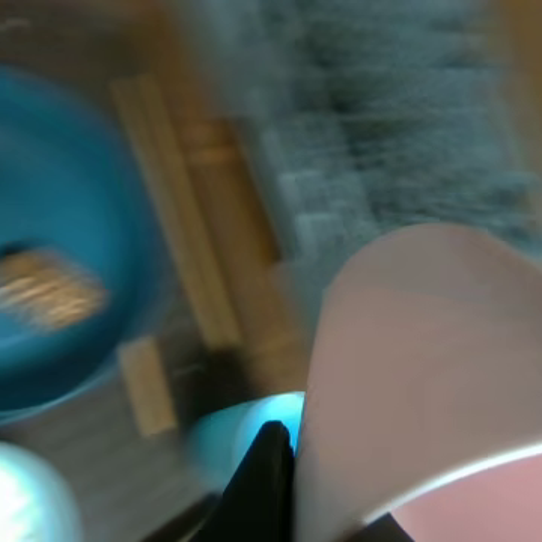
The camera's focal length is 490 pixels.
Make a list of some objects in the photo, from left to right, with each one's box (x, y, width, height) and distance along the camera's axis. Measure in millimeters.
1. wooden stick: [111, 75, 131, 274]; 417 mm
2. wooden stick: [119, 336, 59, 101]; 362 mm
3. light blue cup: [190, 391, 114, 100]; 331 mm

